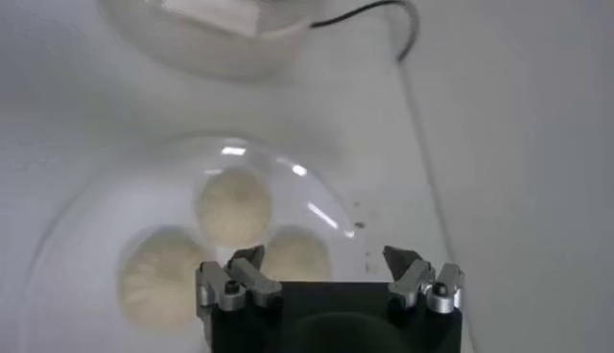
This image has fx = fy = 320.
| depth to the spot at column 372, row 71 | 47.0 centimeters |
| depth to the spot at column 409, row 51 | 51.0 centimeters |
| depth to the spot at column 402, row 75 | 49.0 centimeters |
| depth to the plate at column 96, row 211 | 28.5 centimeters |
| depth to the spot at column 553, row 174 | 35.4 centimeters |
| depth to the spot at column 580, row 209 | 32.7 centimeters |
